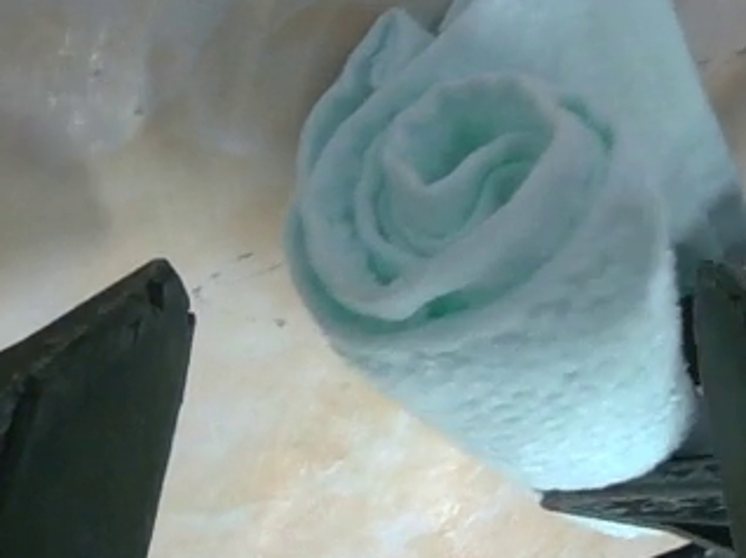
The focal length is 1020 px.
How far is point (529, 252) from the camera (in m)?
0.145
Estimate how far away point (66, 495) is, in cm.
10.0
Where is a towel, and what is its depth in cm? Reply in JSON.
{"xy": [514, 202], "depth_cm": 14.6}
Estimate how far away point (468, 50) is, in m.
0.167
